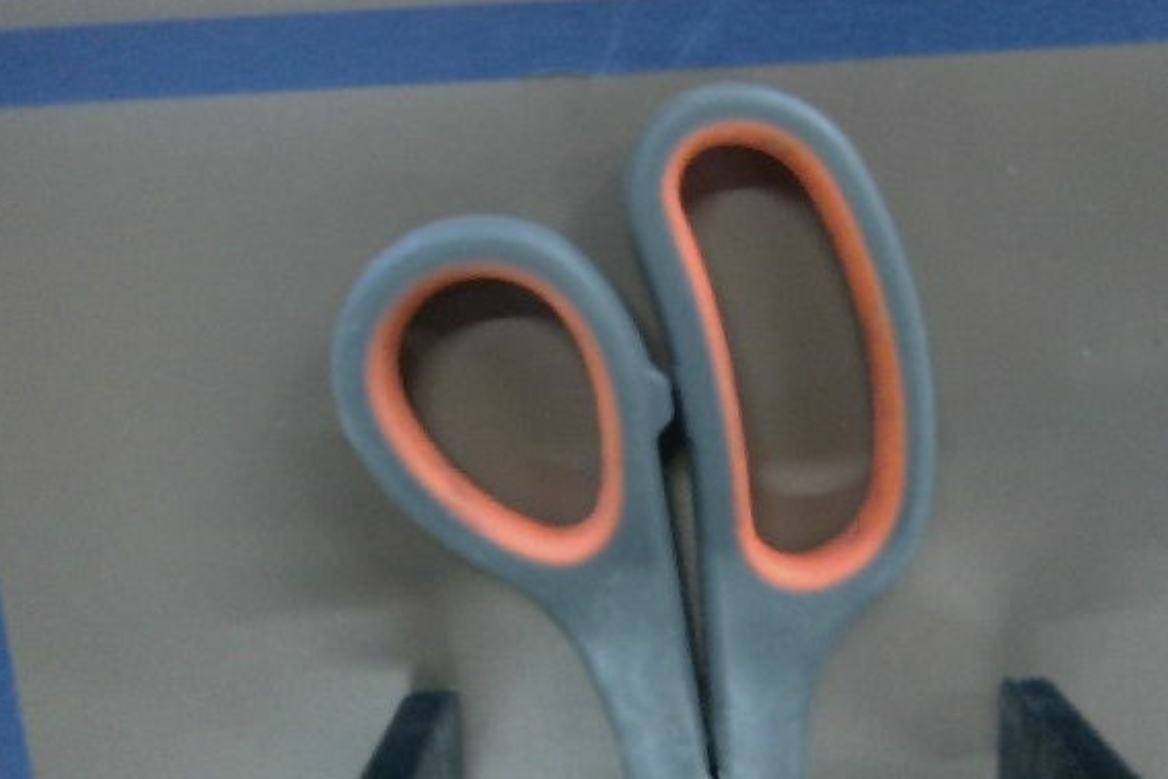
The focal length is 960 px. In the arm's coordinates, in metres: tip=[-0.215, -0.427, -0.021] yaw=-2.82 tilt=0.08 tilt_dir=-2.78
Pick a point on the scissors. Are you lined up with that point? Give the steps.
Scissors: pixel (714, 767)
Spot straight below the gripper: (723, 714)
Error right in the picture ~ -0.004 m
Error up in the picture ~ 0.003 m
Picture right, in the arm's axes = (cos(yaw), sin(yaw)) = (cos(-2.82), sin(-2.82)) = (-0.949, -0.316)
Picture up, in the arm's axes = (-sin(yaw), cos(yaw)) = (0.316, -0.949)
Move = error right * picture right + error up * picture up = -0.004 * (-0.949, -0.316) + 0.003 * (0.316, -0.949) = (0.005, -0.002) m
New position = tip + move = (-0.215, -0.427) + (0.005, -0.002) = (-0.210, -0.429) m
Length of the move = sqrt(0.005**2 + (-0.002)**2) = 0.005 m
Lined up (within 0.02 m)? 0.005 < 0.02, so yes
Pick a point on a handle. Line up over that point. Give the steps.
Handle: pixel (778, 605)
Spot straight below the gripper: (723, 714)
Error right in the picture ~ 0.004 m
Error up in the picture ~ 0.027 m
Picture right, in the arm's axes = (cos(yaw), sin(yaw)) = (cos(-2.82), sin(-2.82)) = (-0.949, -0.316)
Picture up, in the arm's axes = (-sin(yaw), cos(yaw)) = (0.316, -0.949)
Move = error right * picture right + error up * picture up = 0.004 * (-0.949, -0.316) + 0.027 * (0.316, -0.949) = (0.005, -0.027) m
New position = tip + move = (-0.215, -0.427) + (0.005, -0.027) = (-0.210, -0.454) m
Length of the move = sqrt(0.005**2 + (-0.027)**2) = 0.027 m
Already lined up (within 0.02 m)? 0.027 >= 0.02, so no
